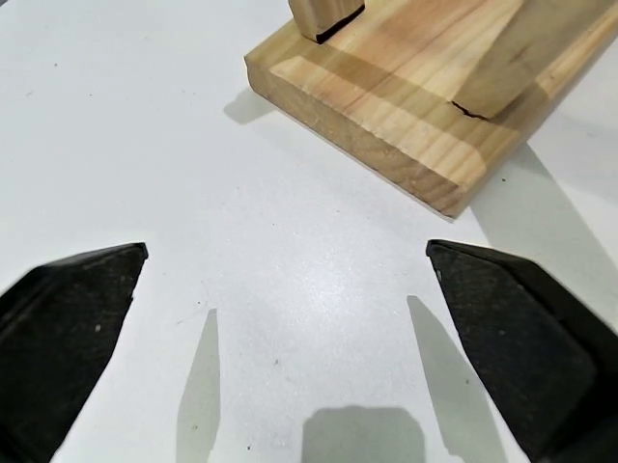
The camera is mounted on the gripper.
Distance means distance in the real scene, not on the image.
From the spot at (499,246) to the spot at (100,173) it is 22.8cm.
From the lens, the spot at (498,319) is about 6.8cm away.
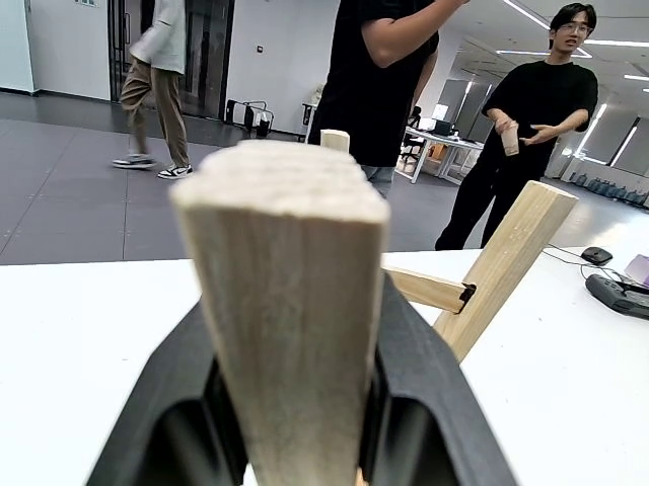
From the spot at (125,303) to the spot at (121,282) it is 4.0cm.
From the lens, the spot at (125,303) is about 34.4cm away.
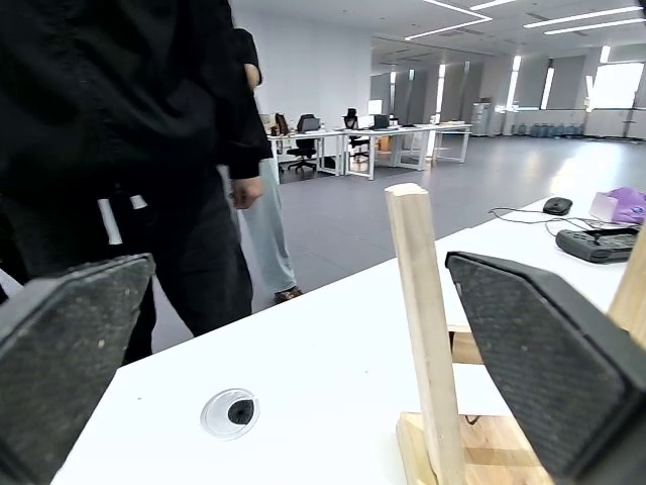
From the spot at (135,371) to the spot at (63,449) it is 37.6cm.
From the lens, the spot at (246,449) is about 28.5cm away.
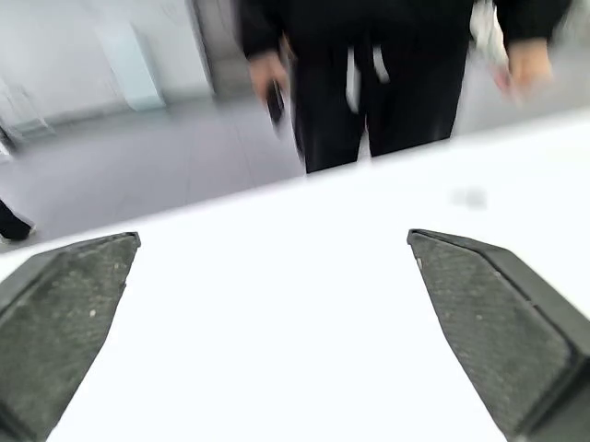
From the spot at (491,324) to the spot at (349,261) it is 28.8cm.
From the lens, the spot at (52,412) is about 6.0cm away.
